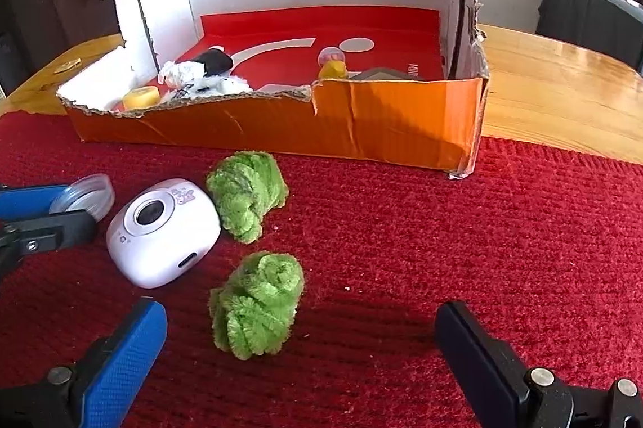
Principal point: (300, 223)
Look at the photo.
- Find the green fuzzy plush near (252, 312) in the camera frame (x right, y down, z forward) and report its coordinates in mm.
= (-14, 33, 115)
